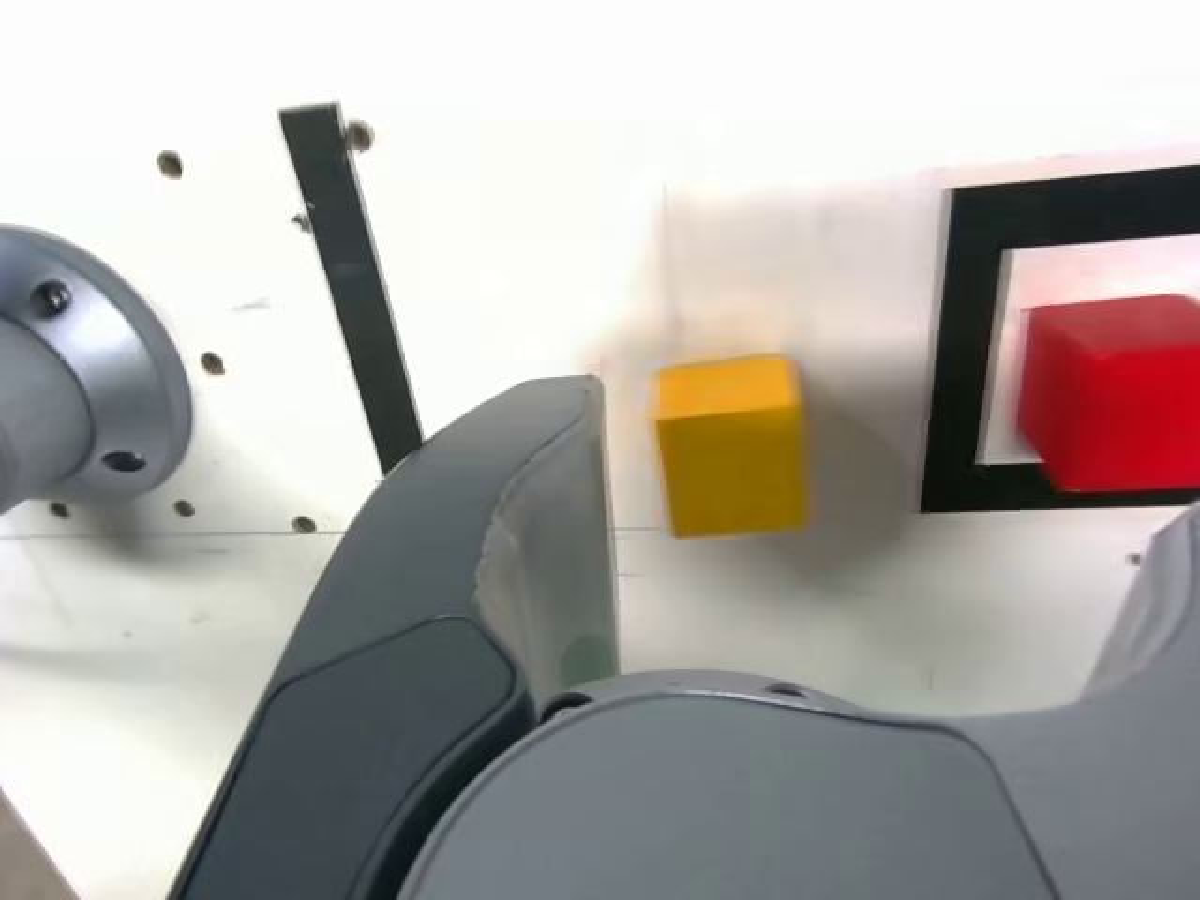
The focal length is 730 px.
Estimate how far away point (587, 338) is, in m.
0.24
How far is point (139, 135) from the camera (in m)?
0.23
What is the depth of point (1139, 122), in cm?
18.9
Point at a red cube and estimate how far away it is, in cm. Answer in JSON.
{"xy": [1116, 390], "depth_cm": 18.0}
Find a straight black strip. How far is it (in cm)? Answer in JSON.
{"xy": [351, 284], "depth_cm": 23.9}
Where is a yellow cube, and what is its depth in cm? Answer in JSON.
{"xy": [734, 447], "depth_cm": 20.4}
